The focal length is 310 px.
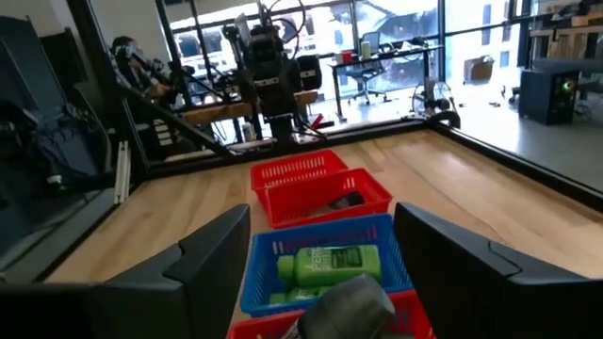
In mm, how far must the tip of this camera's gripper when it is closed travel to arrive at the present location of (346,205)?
329

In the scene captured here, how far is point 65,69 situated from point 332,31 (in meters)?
2.940

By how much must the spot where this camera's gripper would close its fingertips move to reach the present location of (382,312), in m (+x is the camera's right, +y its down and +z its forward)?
(0.038, 0.068, 0.074)

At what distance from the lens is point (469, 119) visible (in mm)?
3650

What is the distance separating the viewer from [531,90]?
322.1 cm

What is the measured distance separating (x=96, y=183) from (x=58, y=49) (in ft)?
11.102

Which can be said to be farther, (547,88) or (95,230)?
(547,88)

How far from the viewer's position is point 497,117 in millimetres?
3566

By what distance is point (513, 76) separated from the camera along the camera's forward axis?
3526 mm

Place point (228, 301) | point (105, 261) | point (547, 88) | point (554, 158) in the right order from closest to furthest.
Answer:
point (228, 301) < point (105, 261) < point (554, 158) < point (547, 88)

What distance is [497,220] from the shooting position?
384 mm

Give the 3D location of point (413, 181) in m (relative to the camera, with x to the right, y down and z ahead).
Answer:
(0.193, 0.022, 0.524)

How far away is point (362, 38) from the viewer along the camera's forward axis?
11.990 ft

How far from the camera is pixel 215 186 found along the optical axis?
0.646m

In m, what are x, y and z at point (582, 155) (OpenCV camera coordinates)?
(2.214, -0.095, 2.382)

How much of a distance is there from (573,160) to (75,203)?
3.079 m

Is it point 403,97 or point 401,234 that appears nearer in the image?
point 401,234

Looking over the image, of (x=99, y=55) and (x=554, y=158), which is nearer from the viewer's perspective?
(x=99, y=55)

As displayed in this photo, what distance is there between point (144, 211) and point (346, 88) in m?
3.517

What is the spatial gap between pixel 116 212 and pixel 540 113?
388.9cm

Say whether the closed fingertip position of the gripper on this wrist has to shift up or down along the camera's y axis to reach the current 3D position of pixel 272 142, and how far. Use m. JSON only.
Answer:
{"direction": "up", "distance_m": 0.082}

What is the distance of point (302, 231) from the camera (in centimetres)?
33.9

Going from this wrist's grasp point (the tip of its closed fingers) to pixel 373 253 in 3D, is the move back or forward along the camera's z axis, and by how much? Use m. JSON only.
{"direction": "forward", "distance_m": 0.183}

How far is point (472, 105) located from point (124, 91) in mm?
4059

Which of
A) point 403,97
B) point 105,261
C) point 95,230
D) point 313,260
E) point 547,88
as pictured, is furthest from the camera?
point 403,97

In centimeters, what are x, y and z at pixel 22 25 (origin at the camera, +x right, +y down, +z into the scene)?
(-262.4, -134.2, 288.1)

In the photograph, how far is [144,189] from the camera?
70.7 cm
